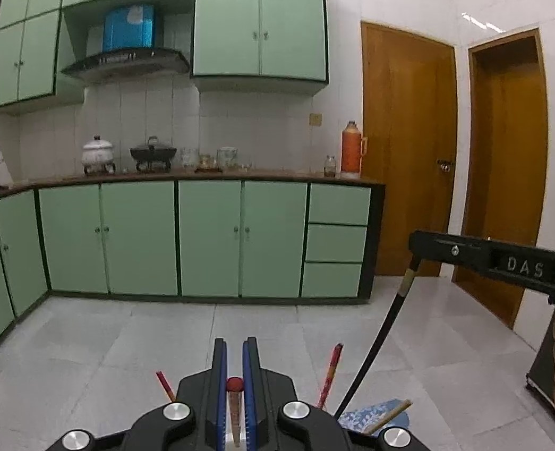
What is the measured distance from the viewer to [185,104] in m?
2.160

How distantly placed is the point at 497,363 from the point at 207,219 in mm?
1870

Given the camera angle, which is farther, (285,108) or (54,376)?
(285,108)

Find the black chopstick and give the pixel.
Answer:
(376,338)

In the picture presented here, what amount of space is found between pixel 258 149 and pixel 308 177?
606 millimetres

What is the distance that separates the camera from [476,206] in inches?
95.45

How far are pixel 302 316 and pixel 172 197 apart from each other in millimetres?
1020

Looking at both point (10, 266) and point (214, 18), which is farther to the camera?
point (214, 18)

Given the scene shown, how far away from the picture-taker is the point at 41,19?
4.763 ft

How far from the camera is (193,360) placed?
4.495 ft

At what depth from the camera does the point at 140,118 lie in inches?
84.06

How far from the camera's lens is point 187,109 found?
2167 millimetres

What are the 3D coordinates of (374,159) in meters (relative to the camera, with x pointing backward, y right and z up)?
(-2.404, 0.753, 0.518)

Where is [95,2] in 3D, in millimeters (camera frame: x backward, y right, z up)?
(-1517, -1100, 1525)

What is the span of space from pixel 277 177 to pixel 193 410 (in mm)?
1758

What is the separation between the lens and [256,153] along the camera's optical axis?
2.294 metres

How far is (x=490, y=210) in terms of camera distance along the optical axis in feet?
7.567

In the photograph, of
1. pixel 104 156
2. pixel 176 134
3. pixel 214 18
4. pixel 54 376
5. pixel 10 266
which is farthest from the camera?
pixel 176 134
